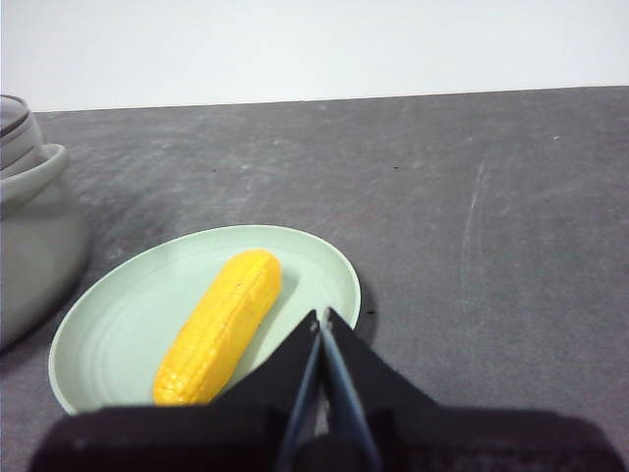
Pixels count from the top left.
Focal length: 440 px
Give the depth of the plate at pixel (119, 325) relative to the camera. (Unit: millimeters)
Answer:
315 mm or so.
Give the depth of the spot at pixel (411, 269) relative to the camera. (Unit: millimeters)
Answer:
348 mm or so.
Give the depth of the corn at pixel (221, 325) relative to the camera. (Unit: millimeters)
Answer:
262 mm or so.
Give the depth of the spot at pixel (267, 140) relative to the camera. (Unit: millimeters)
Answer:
628 mm or so.
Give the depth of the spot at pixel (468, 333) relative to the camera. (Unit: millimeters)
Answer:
286 mm or so.
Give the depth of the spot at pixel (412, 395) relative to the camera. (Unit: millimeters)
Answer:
83 mm or so.
